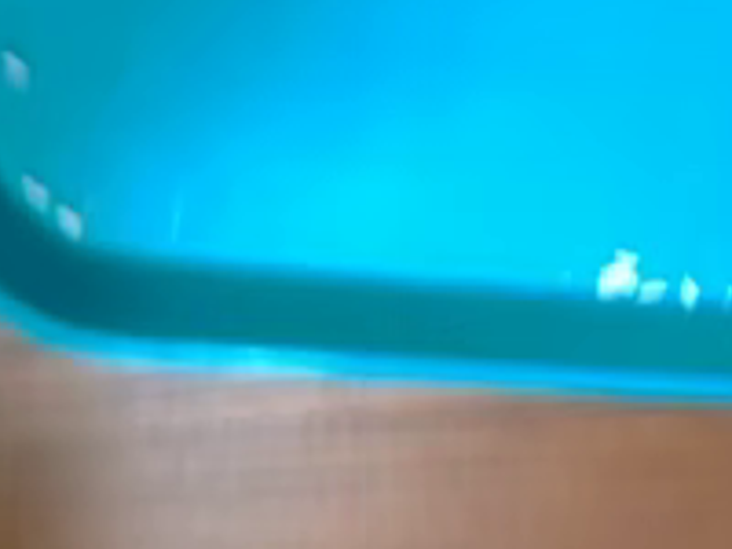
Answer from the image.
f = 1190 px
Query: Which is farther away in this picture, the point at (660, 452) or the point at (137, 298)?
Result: the point at (660, 452)
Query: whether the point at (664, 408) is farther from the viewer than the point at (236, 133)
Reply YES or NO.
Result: YES
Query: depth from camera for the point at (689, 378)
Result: 26.0 cm
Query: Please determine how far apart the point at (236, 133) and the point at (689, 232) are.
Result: 9.8 cm
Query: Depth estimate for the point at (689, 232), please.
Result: 25.4 cm
